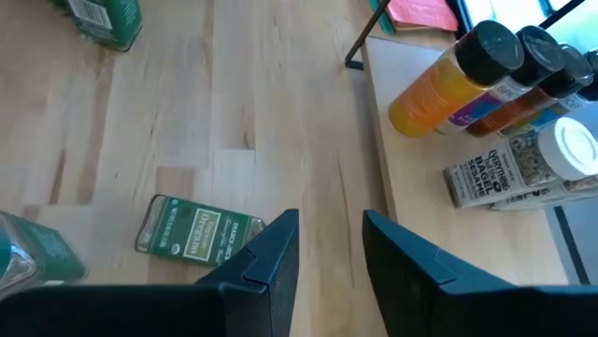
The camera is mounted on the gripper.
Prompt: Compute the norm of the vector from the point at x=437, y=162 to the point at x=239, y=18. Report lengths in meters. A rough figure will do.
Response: Looks like 0.27 meters.

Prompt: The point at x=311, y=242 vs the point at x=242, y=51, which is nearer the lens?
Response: The point at x=311, y=242 is nearer.

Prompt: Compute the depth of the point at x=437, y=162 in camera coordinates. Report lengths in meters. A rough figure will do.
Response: It's roughly 0.31 meters from the lens.

